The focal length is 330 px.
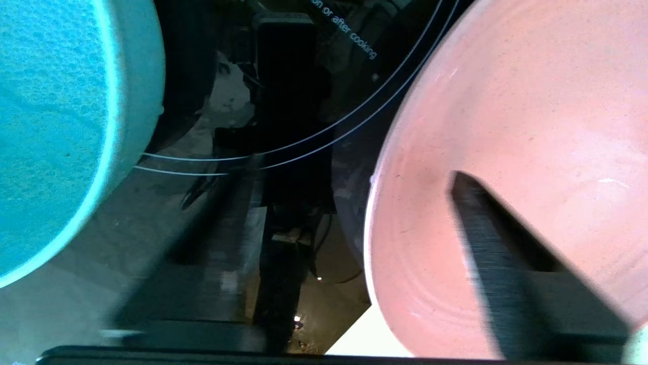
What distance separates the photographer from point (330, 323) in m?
0.172

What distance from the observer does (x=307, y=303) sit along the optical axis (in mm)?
169

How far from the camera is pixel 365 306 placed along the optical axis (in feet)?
0.556
